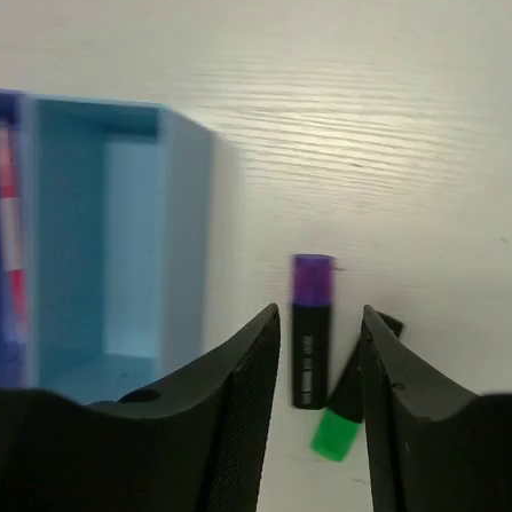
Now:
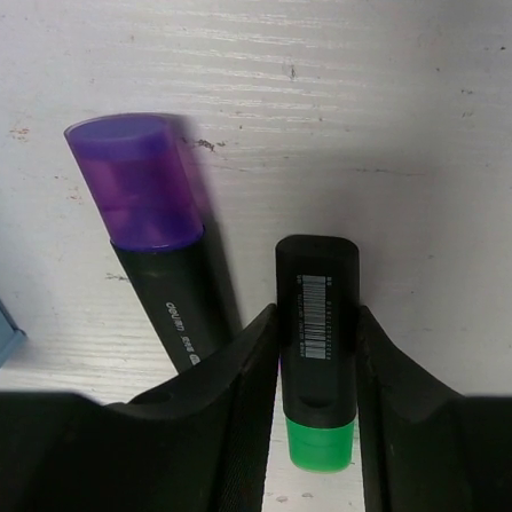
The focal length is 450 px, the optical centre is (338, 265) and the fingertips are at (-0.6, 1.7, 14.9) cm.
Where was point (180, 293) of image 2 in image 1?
[313, 330]
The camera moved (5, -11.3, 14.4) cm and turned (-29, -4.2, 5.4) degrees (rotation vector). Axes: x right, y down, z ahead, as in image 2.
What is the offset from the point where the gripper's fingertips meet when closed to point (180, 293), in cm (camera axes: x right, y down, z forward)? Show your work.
Same point in image 1: (313, 330)
Lens distortion: small
Without the rotation = (313, 330) rotated by (29, 4.2, -5.4) degrees = (341, 95)
Shift in y = 95 - 293 = -198 px
Pixels from centre = 95 - 265 = -170 px
Depth = (focal length * move down - pixels from centre * move ahead) / shift = (450 * (-11.3) - (-170) * 14.4) / (-198) = (-5085 - (-2448)) / (-198) = -2637 / (-198) = 13.3 cm
Right of the camera = (x - centre x) * depth / focal length = (180 - 338) * 13.3 / 450 = -4.7 cm
Down from the camera = (y - centre y) * depth / focal length = (293 - 265) * 13.3 / 450 = 0.8 cm
Offset = (right, down, depth) - fingertips = (-4.7, 0.8, 13.3) - (-0.6, 1.7, 14.9) = (-4.1, -0.9, -1.6) cm
Between the fingers? maybe
